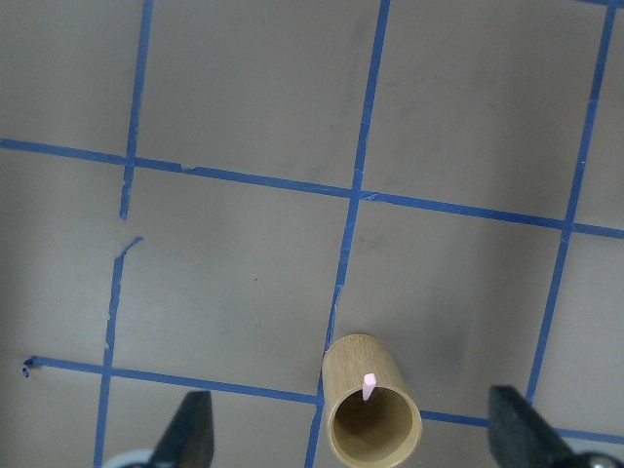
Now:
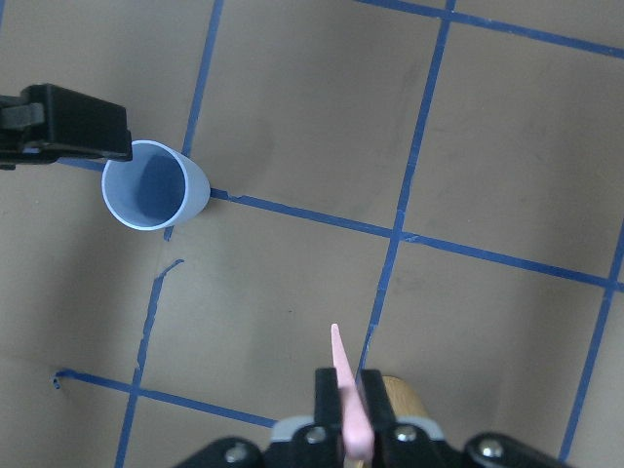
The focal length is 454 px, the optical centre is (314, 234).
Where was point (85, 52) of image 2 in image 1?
[14, 26]
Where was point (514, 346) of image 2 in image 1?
[477, 294]
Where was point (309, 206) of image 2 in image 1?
[266, 172]
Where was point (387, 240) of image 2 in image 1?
[347, 200]
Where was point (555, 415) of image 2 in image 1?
[520, 357]
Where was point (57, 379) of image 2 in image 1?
[26, 368]
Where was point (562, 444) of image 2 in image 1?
[528, 382]
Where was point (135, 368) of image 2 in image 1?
[104, 349]
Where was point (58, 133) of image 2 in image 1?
moved
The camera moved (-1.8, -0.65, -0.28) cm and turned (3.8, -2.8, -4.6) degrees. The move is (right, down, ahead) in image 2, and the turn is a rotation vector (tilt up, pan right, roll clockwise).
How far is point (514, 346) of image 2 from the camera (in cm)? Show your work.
In image 1: (477, 294)
Lens distortion: small
With the camera's turn undone = (477, 294) rotated by (-3.8, 2.8, 4.6) degrees = (498, 341)
Parallax in x = 498 − 514 = -16 px
Pixels from centre = 498 − 314 = 184 px
Depth = (focal length × move right − pixels from centre × move ahead) / parallax = (454 × (-1.8) − 184 × (-0.28)) / (-16) = (-817.2 − (-51.52)) / (-16) = -765.68 / (-16) = 47.9 cm
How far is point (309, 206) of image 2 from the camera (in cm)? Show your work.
In image 1: (266, 172)
Lens distortion: small
With the camera's turn undone = (266, 172) rotated by (-3.8, 2.8, 4.6) degrees = (292, 200)
Parallax in x = 292 − 309 = -17 px
Pixels from centre = 292 − 314 = -22 px
Depth = (focal length × move right − pixels from centre × move ahead) / parallax = (454 × (-1.8) − (-22) × (-0.28)) / (-17) = (-817.2 − 6.16) / (-17) = -823.36 / (-17) = 48.4 cm
